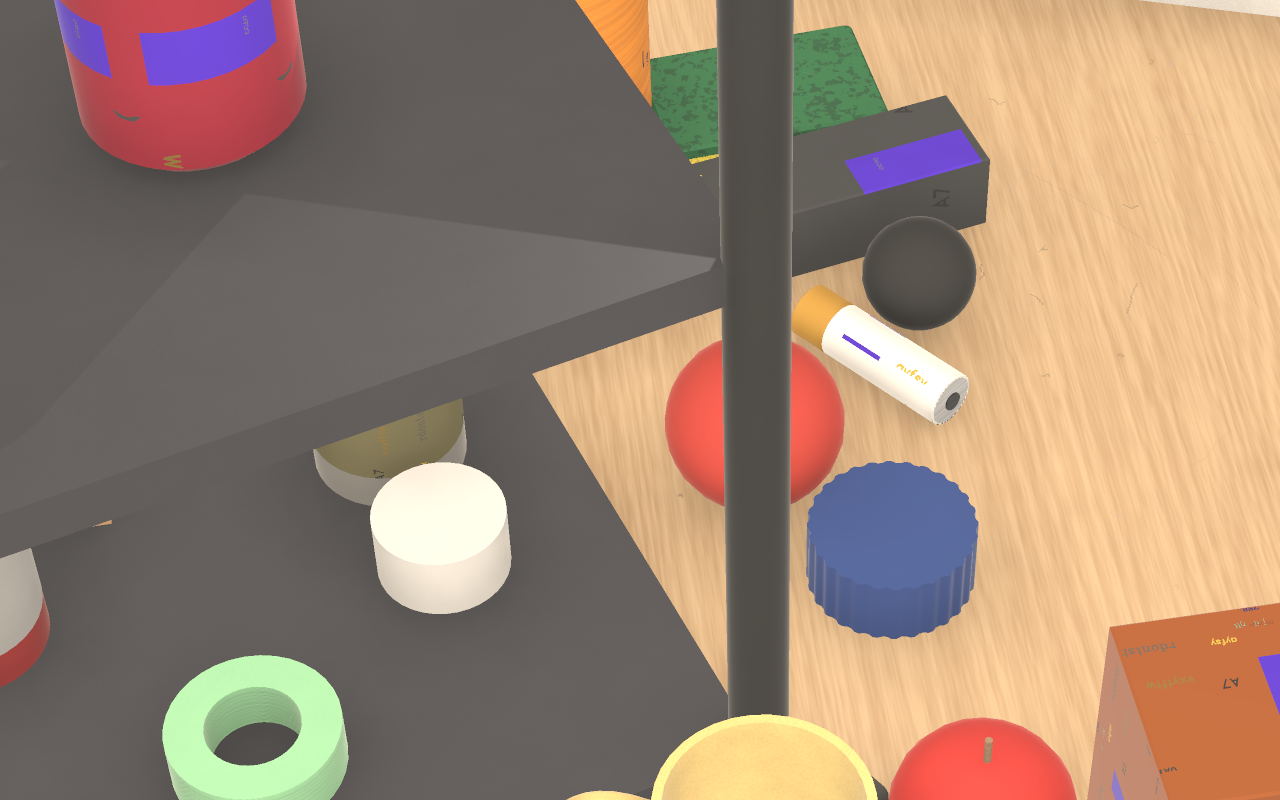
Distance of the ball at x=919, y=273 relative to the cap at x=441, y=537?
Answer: About 8.4 inches.
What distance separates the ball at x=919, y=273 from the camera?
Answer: About 43.5 inches.
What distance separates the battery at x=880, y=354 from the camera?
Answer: About 43.3 inches.
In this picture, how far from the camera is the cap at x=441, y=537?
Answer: About 40.0 inches.
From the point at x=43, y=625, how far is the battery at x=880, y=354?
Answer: About 12.4 inches.
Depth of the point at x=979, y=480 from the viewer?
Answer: About 42.6 inches.
